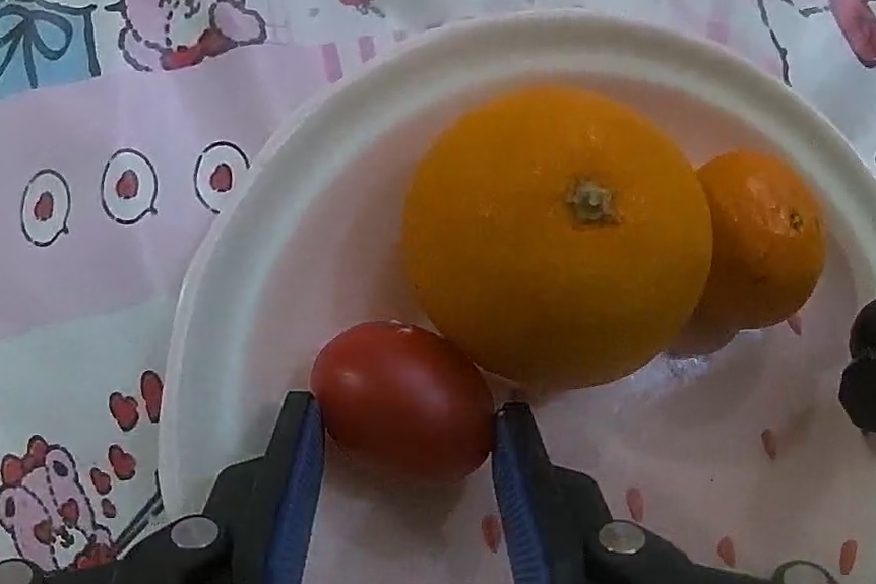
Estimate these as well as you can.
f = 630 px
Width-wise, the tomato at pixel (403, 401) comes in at 3.4 cm.
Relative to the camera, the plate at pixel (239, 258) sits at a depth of 12.4 cm.
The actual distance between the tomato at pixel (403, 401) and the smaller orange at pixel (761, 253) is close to 8.5 cm.
